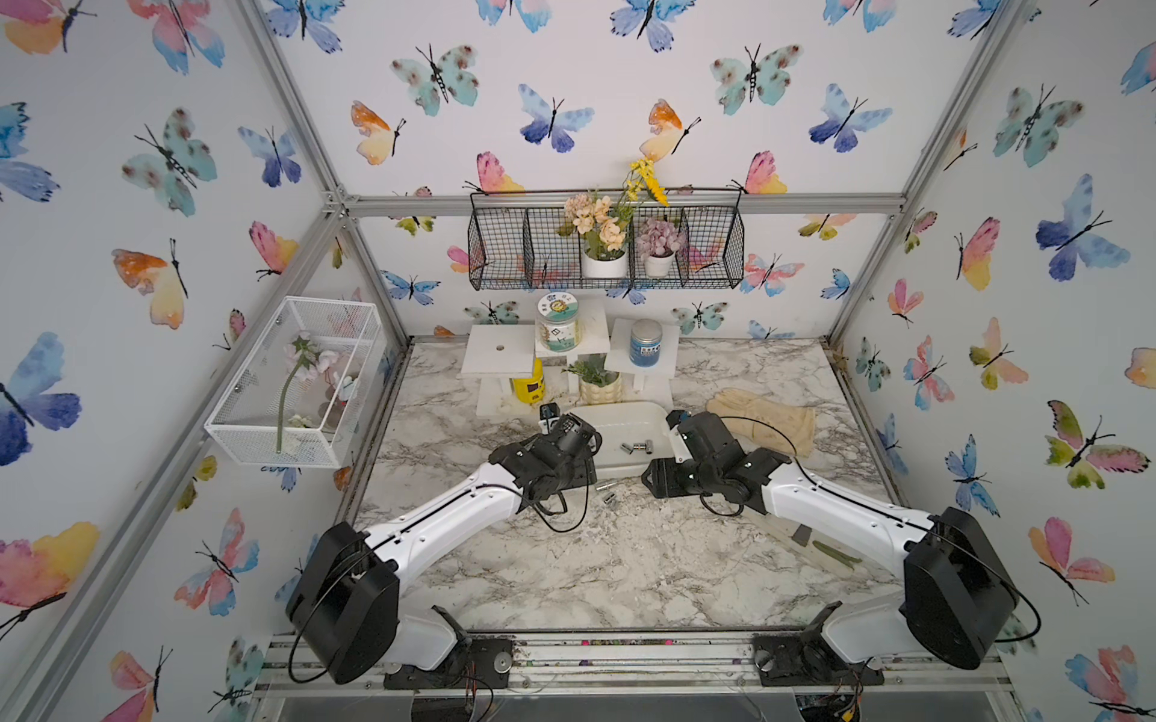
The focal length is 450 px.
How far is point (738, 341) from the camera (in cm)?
123.5
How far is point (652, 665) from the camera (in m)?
0.761
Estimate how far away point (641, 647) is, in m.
0.782
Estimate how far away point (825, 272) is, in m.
1.115
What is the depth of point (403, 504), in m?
0.939
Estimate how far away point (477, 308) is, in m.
1.203
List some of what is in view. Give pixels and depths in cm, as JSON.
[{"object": "green lidded white jar", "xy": [558, 311], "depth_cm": 84.1}, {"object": "blue can", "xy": [645, 338], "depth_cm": 90.6}, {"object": "white tiered display stand", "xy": [496, 355], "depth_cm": 99.1}, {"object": "small potted green plant", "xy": [596, 387], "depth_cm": 100.8}]
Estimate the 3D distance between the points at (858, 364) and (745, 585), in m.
0.675
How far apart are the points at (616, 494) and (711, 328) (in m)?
0.559
